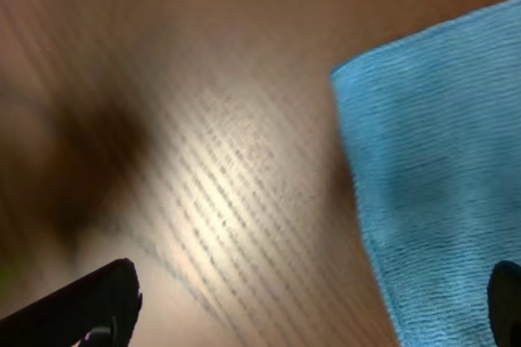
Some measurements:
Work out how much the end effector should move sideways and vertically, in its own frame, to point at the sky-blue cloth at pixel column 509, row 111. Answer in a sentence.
The sideways and vertical offset from the gripper's axis to the sky-blue cloth at pixel column 509, row 111 is 7.4 centimetres to the right and 2.9 centimetres up.
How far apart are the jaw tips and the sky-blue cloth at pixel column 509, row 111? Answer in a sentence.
From the end effector fingertips to the sky-blue cloth at pixel column 509, row 111 it is 10.0 centimetres.
